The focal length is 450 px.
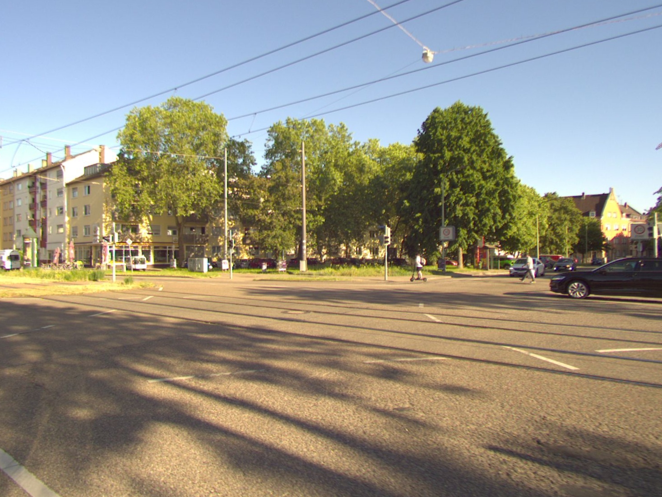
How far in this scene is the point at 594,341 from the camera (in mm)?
7627

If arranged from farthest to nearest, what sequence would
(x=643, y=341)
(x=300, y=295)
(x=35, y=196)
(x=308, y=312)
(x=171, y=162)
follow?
(x=35, y=196) → (x=171, y=162) → (x=300, y=295) → (x=308, y=312) → (x=643, y=341)

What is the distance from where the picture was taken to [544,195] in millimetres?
82005

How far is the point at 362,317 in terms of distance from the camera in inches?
413

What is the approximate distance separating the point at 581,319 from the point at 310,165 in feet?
144

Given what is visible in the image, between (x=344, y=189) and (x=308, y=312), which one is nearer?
(x=308, y=312)

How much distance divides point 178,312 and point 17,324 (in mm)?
3657

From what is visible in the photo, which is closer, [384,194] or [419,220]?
[419,220]

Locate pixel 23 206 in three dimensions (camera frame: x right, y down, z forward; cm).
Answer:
(-5404, -723, 7432)

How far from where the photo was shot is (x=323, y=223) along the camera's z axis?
5600cm

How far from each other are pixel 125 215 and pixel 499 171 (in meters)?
44.0

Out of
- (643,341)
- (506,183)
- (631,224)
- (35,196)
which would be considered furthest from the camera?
(35,196)

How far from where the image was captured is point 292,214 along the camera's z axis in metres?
43.4

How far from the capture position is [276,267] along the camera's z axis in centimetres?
4480

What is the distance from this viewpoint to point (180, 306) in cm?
1323

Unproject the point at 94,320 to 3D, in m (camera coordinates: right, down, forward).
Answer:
(-5.39, 1.60, 9.80)

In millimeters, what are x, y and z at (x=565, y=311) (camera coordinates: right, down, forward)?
(6045, 1576, 12367)

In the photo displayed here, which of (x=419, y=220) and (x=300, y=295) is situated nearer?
(x=300, y=295)

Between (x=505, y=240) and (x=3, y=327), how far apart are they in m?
47.1

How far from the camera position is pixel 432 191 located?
149ft

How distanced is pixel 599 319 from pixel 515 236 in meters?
40.8

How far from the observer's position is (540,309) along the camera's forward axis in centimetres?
1290

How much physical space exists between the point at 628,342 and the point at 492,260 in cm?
4612
